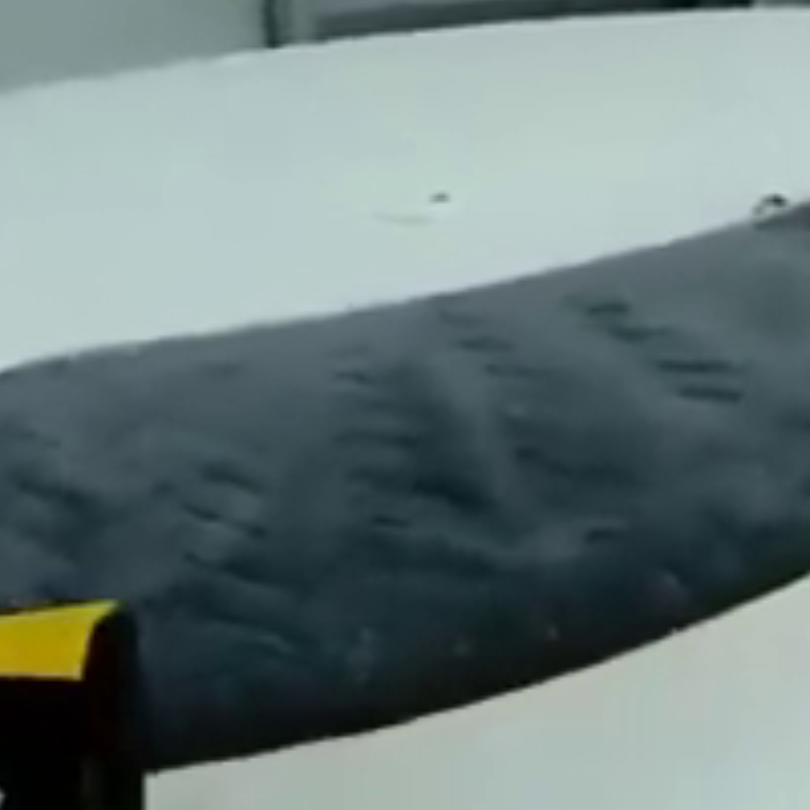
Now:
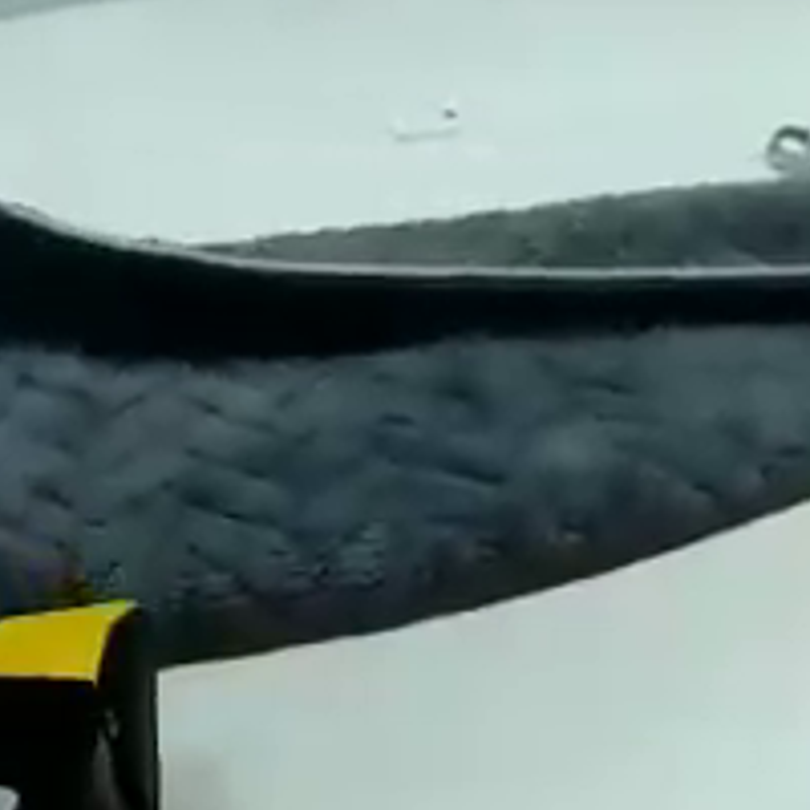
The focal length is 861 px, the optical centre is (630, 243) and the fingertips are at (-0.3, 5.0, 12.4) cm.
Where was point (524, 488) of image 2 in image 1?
[517, 582]
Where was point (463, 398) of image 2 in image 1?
[453, 496]
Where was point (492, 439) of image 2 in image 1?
[482, 535]
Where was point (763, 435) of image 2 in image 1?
[745, 523]
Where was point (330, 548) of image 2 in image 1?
[332, 650]
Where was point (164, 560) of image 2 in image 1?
[172, 662]
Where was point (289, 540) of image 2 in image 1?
[291, 643]
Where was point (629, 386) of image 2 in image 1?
[616, 477]
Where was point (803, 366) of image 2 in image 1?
[788, 448]
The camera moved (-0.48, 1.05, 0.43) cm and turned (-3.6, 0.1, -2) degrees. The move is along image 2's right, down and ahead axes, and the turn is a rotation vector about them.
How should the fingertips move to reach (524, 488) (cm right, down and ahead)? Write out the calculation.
In image 1: (517, 582)
Lens distortion: too large to triangulate
Depth by eye ≈ 17.7 cm
Right of the camera ≈ -2.2 cm
Down from the camera ≈ 5.2 cm
From the fingertips = (right, down, depth) - fingertips = (-2.2, 5.2, 17.7) - (-0.3, 5.0, 12.4) = (-1.9, 0.2, 5.3) cm
Between the fingers? no
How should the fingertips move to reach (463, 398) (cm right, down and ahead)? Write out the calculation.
In image 1: (453, 496)
Lens distortion: too large to triangulate
Depth by eye ≈ 20.5 cm
Right of the camera ≈ -4.1 cm
Down from the camera ≈ 3.8 cm
From the fingertips = (right, down, depth) - fingertips = (-4.1, 3.8, 20.5) - (-0.3, 5.0, 12.4) = (-3.8, -1.2, 8.1) cm
Between the fingers? no
